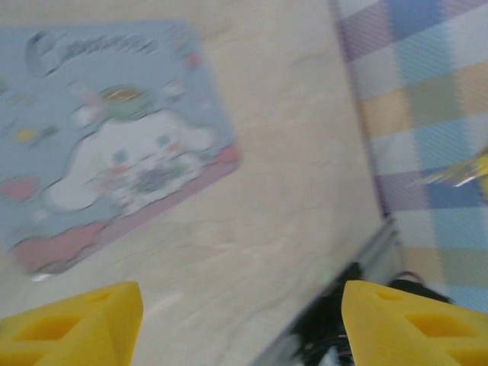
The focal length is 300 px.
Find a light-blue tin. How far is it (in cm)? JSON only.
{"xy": [114, 137], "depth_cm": 18.9}
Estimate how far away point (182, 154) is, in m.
0.223
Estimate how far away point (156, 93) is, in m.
0.213
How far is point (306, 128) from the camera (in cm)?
47.8
